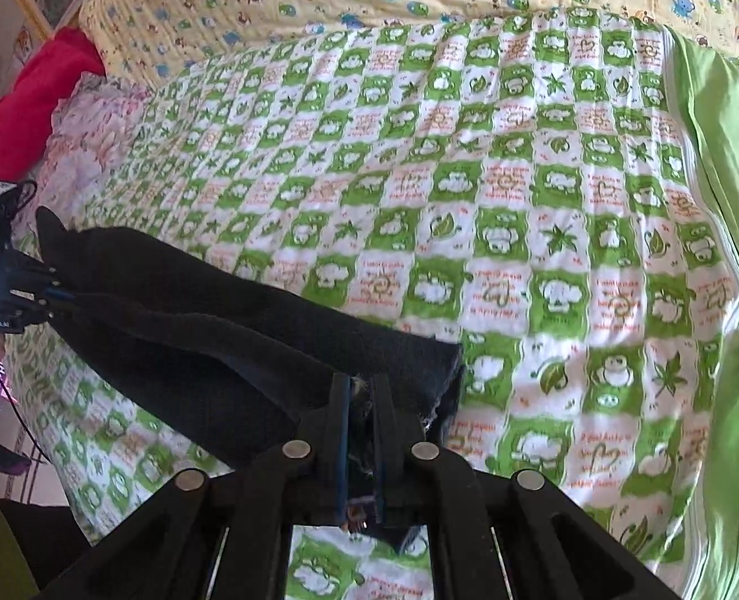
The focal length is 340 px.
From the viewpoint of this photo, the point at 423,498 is 7 centimetres away.
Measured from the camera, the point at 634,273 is 17 centimetres away.
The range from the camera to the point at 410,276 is 23 centimetres.
